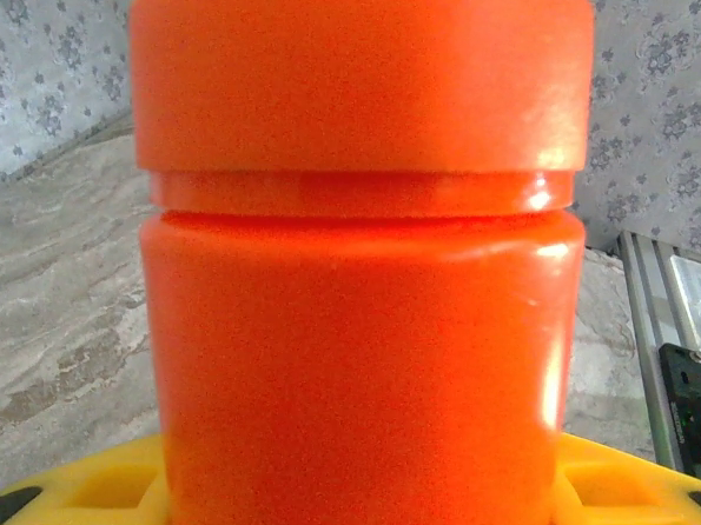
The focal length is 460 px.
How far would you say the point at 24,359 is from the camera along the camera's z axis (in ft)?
1.210

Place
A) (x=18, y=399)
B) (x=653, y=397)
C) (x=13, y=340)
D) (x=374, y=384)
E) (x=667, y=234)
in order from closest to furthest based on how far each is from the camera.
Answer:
(x=374, y=384), (x=18, y=399), (x=13, y=340), (x=653, y=397), (x=667, y=234)

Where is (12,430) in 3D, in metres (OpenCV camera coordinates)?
(-0.243, 0.121, 0.328)

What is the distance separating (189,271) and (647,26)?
62.8 cm

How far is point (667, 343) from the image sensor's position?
49.5cm

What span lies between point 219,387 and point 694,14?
63.0cm

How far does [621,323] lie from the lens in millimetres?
517

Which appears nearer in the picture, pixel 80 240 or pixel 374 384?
pixel 374 384

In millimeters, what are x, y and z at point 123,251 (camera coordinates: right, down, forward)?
(-232, -11, 471)

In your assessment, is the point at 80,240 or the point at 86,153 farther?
the point at 86,153

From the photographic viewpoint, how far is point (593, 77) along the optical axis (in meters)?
0.554

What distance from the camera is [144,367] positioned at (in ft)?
1.251

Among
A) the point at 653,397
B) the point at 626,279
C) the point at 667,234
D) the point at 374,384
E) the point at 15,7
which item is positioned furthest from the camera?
the point at 667,234

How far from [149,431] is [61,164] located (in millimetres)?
379

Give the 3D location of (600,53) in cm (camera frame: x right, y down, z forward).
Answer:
(29.2, -24.5, 53.7)

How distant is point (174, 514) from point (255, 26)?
58 millimetres

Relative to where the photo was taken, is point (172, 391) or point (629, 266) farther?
point (629, 266)

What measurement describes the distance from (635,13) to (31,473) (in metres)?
0.699

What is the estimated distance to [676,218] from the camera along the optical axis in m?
0.624

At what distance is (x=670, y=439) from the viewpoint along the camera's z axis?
41.2cm

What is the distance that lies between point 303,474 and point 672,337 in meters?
0.597

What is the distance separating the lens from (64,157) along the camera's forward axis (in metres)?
0.568

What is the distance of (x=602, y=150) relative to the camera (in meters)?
0.602
